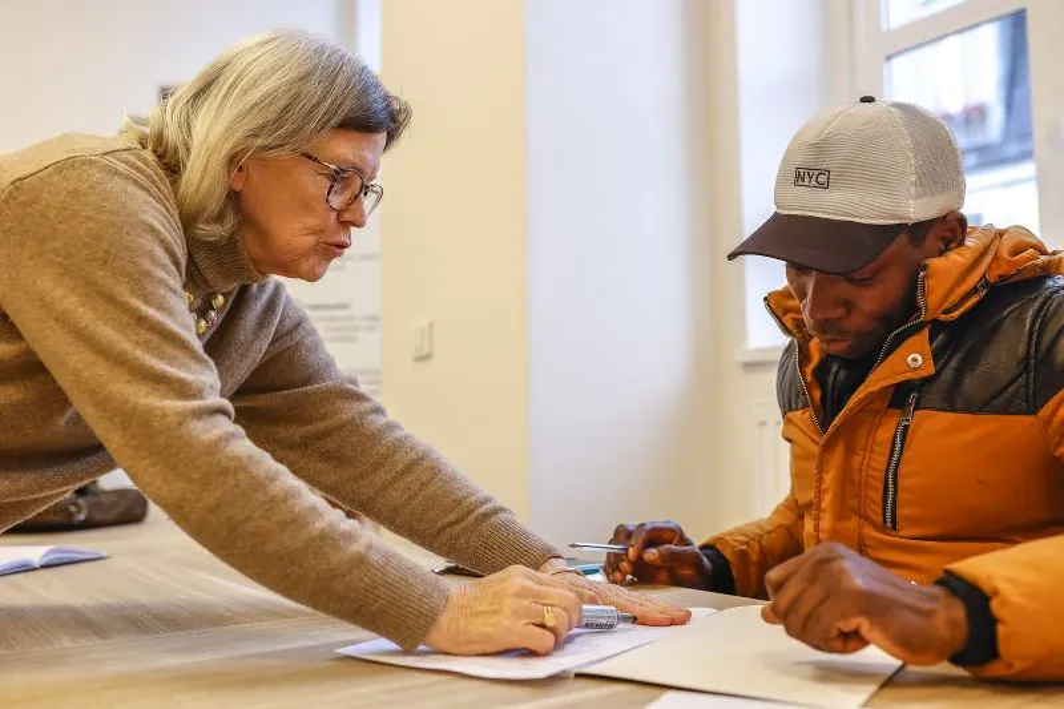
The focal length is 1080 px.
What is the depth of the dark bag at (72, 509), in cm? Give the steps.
Edge pixels: (9, 529), (148, 511)
Physical span ≈ 32.6 cm
Span in pixels = √((148 - 9)² + (529 - 511)²) = 140 px
Depth = focal length · physical span / span in pixels = 1080 · 32.6 / 140 = 251.5 cm
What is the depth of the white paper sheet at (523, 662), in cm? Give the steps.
Edge pixels: (338, 648), (680, 629)
Physical span ≈ 28.6 cm
Span in pixels = √((680 - 338)² + (648 - 629)²) = 343 px
Depth = focal length · physical span / span in pixels = 1080 · 28.6 / 343 = 90.1 cm
